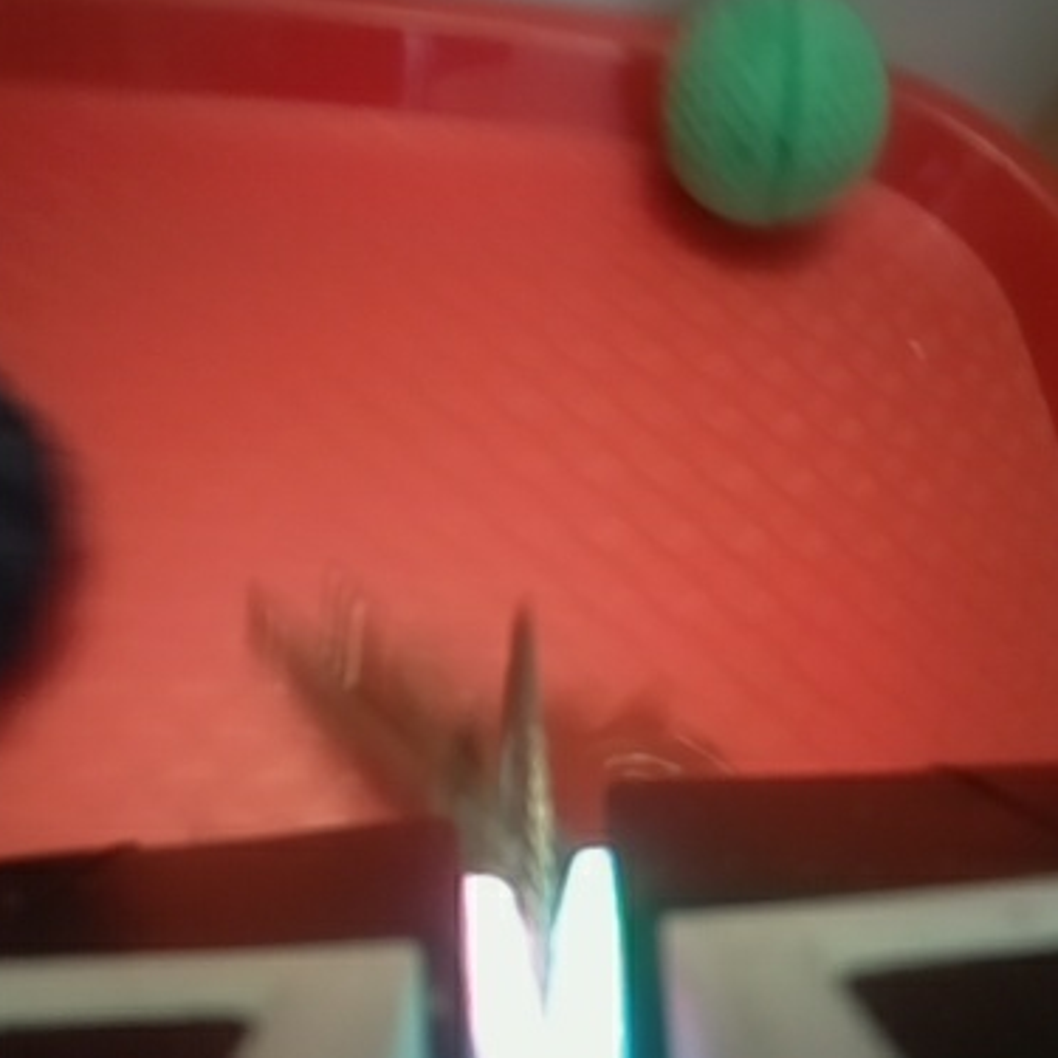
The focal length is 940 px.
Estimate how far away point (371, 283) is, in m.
0.17
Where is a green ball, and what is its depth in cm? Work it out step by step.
Pixel: (774, 80)
Edge pixels: (667, 104), (887, 104)
Apparent span = 887 - 667 = 220 px
Actual span ≈ 4.0 cm
Distance = focal length × actual span / apparent span = 940 × 4.0 / 220 = 17.1 cm
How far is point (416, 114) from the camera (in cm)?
18.1
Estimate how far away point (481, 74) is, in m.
0.18
